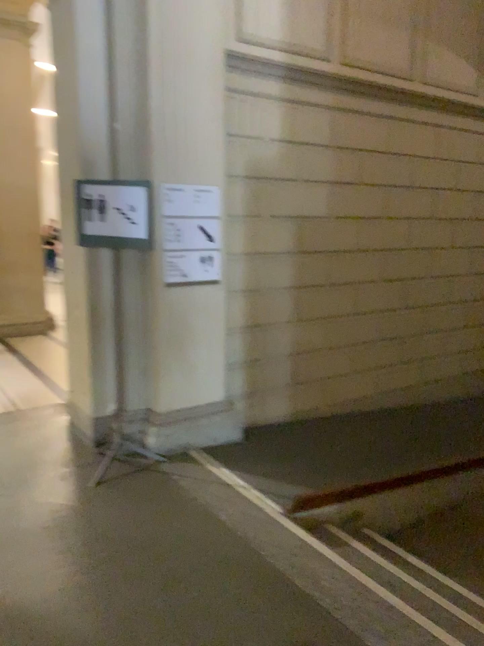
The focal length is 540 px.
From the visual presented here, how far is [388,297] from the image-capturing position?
4.97 m

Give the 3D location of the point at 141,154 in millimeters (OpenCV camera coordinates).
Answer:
(-659, -1081, 3486)

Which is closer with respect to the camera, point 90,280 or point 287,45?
point 90,280

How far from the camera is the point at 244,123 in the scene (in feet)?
13.0

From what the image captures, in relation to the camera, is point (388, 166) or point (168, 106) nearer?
point (168, 106)

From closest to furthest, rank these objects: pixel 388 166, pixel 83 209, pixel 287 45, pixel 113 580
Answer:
1. pixel 113 580
2. pixel 83 209
3. pixel 287 45
4. pixel 388 166

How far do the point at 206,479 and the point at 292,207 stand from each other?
2.22m

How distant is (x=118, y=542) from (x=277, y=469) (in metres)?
1.22

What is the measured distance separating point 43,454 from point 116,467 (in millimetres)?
598

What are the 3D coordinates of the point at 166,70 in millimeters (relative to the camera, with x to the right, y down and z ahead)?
(-484, -1581, 3402)

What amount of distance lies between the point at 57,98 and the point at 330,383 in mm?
3135

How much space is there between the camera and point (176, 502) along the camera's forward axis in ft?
10.0

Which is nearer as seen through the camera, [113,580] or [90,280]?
[113,580]

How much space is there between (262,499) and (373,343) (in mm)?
2304

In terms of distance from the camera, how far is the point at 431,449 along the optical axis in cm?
411

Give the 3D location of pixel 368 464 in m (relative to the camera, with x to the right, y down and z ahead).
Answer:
(0.87, 1.00, 3.76)

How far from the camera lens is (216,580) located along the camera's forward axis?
2.38 m

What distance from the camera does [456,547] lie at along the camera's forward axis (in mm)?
3318

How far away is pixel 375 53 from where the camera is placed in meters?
4.61

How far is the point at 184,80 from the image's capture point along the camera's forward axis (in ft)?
11.4

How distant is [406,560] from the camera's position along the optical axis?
2.92m

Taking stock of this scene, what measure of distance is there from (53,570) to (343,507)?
1.72m

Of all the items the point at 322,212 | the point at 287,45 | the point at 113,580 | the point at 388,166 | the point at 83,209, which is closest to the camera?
the point at 113,580
